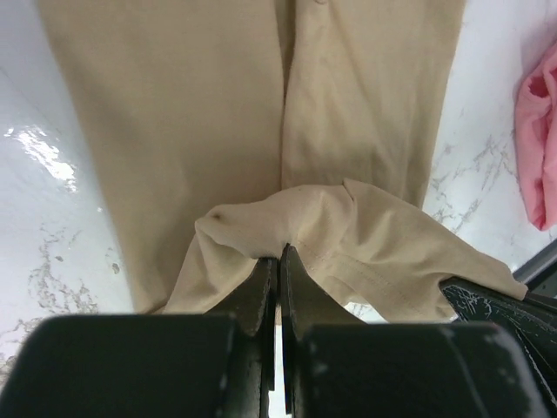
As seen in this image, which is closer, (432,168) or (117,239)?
(117,239)

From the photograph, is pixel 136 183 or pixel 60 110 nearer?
pixel 60 110

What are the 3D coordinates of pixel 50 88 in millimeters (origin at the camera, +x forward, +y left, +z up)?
(141, 98, 51)

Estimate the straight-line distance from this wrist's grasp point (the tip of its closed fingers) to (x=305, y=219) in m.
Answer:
0.035

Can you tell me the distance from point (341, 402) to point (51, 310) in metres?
0.208

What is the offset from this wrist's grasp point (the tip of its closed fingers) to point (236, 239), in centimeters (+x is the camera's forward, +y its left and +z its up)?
(0.1, 1.9, 0.6)

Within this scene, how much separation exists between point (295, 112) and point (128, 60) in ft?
0.280

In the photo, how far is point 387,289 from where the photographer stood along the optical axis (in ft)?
0.730

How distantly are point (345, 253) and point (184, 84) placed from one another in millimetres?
134

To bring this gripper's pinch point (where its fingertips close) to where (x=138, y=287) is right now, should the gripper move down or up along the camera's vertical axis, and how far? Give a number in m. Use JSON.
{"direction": "down", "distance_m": 0.027}

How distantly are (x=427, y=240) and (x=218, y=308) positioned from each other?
0.492 feet

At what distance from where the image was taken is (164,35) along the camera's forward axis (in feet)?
0.477

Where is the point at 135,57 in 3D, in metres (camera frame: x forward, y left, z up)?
(0.144, 0.063, 0.066)

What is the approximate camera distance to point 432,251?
0.645 ft

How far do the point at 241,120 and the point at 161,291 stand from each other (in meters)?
0.112

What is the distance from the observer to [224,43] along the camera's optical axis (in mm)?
159

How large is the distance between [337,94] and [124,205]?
13.2cm

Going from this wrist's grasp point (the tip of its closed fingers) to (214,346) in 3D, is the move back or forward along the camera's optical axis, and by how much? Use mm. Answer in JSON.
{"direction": "back", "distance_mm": 117}

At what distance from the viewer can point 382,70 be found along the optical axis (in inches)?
8.12

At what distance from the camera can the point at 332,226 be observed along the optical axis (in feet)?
0.639

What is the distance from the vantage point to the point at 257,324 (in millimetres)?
70

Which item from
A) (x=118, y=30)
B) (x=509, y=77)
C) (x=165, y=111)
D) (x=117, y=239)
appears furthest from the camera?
(x=509, y=77)

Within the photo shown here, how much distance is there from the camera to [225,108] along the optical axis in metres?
0.173

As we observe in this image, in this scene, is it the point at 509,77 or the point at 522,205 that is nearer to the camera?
the point at 509,77

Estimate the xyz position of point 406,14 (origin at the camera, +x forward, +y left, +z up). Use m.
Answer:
(0.194, -0.070, 0.113)

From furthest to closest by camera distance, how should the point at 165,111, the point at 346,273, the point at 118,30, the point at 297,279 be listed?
the point at 346,273, the point at 165,111, the point at 118,30, the point at 297,279

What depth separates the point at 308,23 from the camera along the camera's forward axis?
0.536 ft
